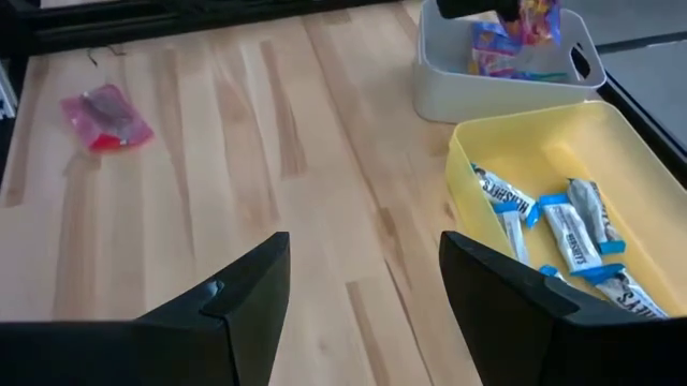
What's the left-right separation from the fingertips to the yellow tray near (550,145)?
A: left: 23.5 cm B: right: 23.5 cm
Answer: B
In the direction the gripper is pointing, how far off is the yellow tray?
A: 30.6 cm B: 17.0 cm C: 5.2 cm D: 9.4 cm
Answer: A
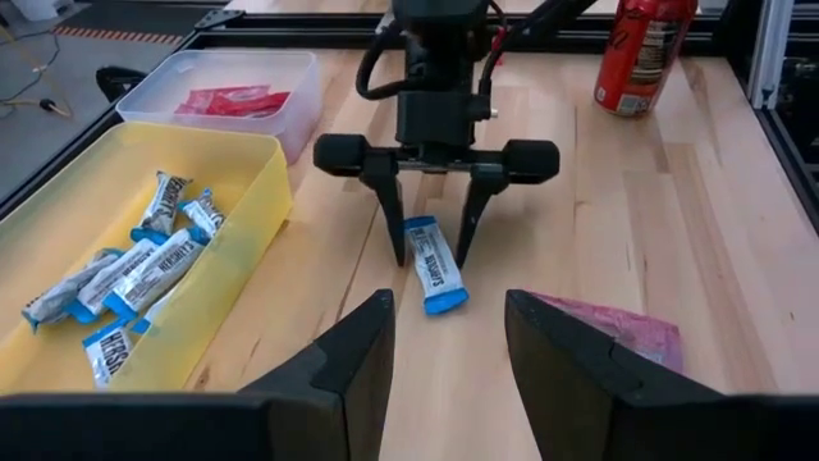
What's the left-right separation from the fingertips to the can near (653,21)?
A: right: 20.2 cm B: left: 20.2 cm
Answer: A
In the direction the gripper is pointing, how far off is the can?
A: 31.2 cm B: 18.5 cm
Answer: A
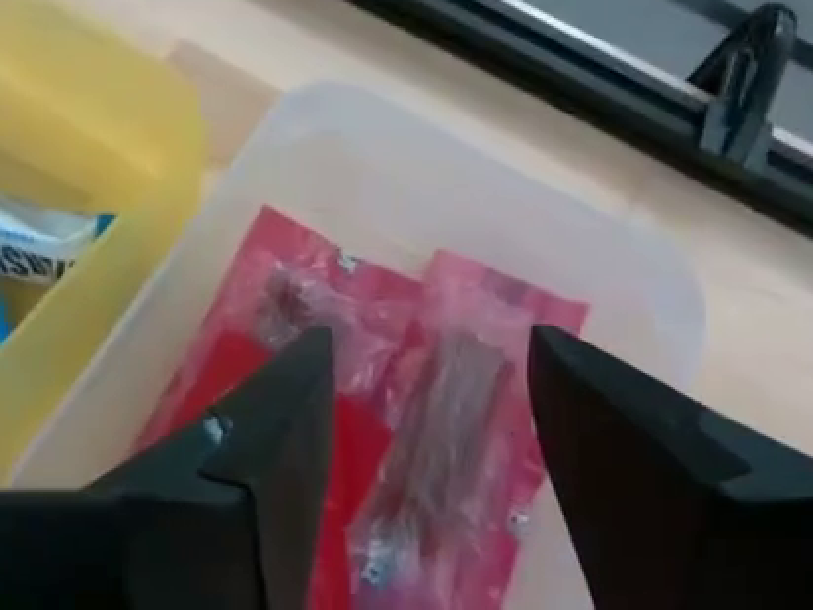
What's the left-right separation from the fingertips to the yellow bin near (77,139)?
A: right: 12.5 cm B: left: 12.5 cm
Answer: B
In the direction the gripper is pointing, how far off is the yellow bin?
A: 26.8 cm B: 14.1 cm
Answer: B
